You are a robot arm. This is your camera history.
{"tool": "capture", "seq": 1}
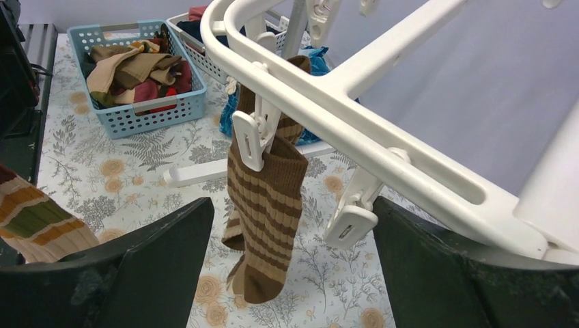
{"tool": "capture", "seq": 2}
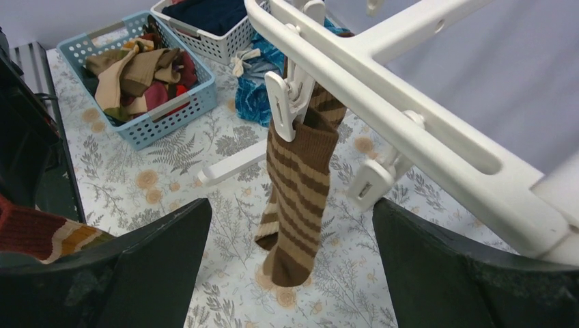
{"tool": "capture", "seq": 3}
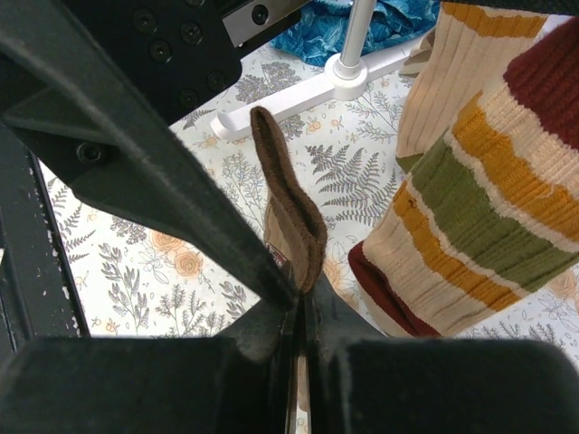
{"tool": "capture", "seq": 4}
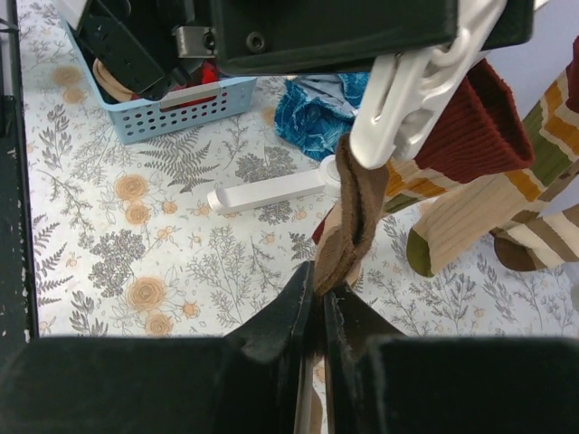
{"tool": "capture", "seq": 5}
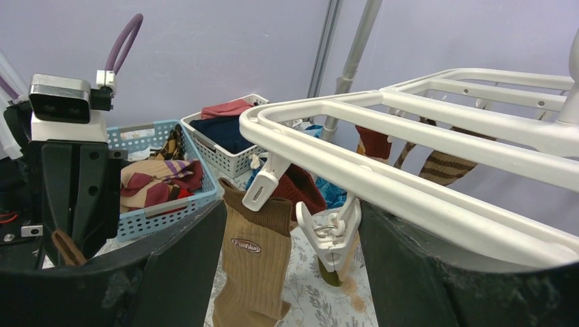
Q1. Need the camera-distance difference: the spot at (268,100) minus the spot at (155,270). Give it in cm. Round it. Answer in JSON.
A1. {"estimate_cm": 93}

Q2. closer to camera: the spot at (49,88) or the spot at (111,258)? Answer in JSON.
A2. {"estimate": "spot at (111,258)"}

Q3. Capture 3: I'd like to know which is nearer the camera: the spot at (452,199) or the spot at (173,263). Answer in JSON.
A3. {"estimate": "spot at (452,199)"}

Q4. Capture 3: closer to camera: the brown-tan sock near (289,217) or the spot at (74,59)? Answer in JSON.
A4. {"estimate": "spot at (74,59)"}

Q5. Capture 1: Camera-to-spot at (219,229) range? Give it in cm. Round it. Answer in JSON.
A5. {"estimate_cm": 51}

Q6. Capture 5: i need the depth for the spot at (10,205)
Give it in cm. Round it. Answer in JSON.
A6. {"estimate_cm": 55}

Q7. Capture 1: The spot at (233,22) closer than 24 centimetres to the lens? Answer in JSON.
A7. {"estimate": true}

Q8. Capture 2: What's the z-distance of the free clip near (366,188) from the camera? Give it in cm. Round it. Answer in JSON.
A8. {"estimate_cm": 13}

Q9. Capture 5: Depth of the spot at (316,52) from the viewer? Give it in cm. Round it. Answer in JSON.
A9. {"estimate_cm": 95}

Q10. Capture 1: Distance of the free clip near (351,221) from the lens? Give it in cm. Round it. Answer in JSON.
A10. {"estimate_cm": 14}

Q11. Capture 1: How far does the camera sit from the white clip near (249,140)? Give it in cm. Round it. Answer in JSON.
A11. {"estimate_cm": 17}

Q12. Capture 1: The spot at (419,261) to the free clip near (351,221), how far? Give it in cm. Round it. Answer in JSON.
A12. {"estimate_cm": 5}

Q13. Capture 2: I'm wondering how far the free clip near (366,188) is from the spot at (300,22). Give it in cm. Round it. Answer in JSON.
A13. {"estimate_cm": 8}

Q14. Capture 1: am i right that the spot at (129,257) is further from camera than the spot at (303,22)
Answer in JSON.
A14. {"estimate": false}

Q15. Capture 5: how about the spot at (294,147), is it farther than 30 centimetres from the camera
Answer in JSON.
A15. {"estimate": false}

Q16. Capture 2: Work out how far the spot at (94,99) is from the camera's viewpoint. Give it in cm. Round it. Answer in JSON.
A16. {"estimate_cm": 53}

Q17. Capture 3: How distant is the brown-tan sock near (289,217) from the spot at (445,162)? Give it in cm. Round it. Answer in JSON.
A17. {"estimate_cm": 7}

